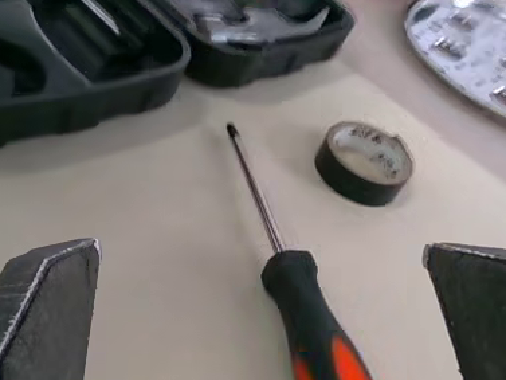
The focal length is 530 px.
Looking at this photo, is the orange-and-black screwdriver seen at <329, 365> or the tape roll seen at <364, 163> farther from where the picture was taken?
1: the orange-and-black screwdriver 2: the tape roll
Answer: 2
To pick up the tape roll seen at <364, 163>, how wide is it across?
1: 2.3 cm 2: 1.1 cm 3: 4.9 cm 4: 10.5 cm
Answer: 3
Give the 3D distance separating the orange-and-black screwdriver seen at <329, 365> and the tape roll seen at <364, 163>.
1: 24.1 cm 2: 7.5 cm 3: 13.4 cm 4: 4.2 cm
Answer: 3
